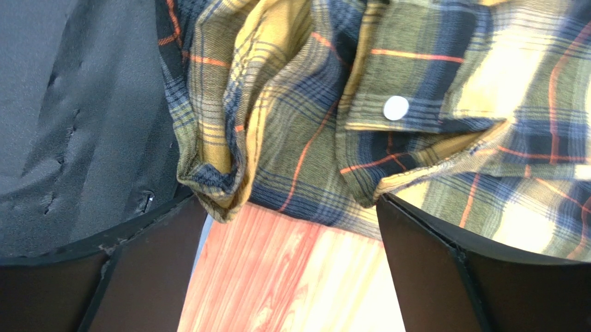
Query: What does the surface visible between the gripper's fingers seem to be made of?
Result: Wood, or something wood-look
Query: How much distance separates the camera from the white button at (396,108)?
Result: 15.1cm.
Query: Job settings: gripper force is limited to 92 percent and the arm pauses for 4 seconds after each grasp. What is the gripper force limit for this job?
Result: The gripper force limit is 92 percent.
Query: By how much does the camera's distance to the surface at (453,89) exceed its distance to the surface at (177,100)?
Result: 2.8cm.
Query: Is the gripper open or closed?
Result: The gripper is open, with a gap between its two fingers.
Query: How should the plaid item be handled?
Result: Pinch a folded edge gently and lift it slowly so it doesn't snag or slip.
